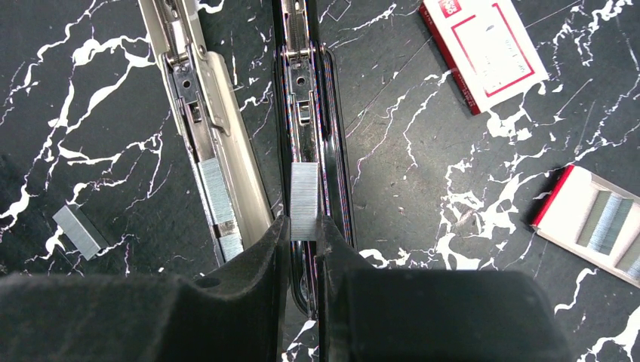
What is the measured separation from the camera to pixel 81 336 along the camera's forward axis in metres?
0.030

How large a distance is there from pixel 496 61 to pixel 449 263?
0.373 feet

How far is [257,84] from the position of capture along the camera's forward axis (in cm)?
19.4

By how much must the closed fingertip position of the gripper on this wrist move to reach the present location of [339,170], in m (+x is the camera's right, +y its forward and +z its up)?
(0.018, 0.024, 0.025)

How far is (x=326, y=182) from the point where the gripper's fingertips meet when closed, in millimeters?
25

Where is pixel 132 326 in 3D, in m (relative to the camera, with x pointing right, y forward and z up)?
(-0.018, 0.031, -0.013)

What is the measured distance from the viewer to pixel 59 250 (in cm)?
21.1

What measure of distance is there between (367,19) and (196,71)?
9.9cm

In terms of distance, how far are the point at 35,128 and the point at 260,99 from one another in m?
0.150

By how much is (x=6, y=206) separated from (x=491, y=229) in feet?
1.006

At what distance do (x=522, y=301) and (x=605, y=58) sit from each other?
8.39 inches

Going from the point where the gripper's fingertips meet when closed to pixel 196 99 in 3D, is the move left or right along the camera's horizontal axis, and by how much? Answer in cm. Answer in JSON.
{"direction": "left", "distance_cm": 5.7}

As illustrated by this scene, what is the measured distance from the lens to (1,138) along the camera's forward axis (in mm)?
212

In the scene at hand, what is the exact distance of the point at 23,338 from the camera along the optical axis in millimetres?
30

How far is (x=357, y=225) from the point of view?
0.193m

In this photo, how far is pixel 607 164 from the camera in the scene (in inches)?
7.04

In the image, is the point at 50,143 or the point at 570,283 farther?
the point at 50,143

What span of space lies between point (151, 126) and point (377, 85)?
0.460 feet

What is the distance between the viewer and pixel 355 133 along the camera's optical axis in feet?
0.624

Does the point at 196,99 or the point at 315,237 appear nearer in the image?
the point at 315,237

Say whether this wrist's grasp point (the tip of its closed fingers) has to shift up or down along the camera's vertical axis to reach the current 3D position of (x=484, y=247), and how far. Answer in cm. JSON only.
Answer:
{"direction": "down", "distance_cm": 1.9}

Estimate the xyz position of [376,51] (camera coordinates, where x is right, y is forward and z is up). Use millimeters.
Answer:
(32, 187, 76)

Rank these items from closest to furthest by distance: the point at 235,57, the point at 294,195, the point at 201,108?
the point at 294,195 → the point at 201,108 → the point at 235,57

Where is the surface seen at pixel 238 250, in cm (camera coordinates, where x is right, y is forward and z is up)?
(-4.3, 17.0, -3.5)

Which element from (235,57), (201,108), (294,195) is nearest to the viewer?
(294,195)

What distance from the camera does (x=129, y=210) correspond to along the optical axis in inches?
8.10

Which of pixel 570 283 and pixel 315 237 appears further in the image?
pixel 570 283
